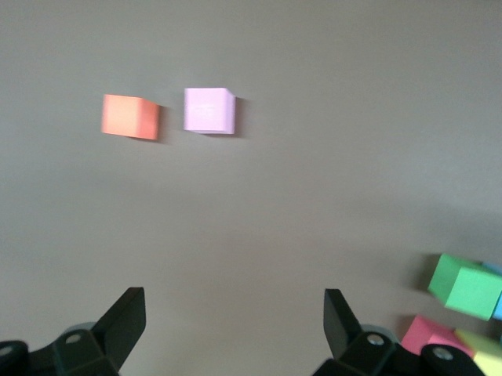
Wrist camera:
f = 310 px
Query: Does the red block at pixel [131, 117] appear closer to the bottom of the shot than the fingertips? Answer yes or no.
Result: no
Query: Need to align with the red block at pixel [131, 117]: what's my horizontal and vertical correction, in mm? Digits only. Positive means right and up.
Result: [-183, 151]
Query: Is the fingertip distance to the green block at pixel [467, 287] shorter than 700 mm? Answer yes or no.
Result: yes
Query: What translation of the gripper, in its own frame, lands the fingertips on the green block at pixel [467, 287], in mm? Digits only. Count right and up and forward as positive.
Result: [310, -95, 251]
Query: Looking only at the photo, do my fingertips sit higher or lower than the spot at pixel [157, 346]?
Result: higher
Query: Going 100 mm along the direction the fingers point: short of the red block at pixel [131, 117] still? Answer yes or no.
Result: yes
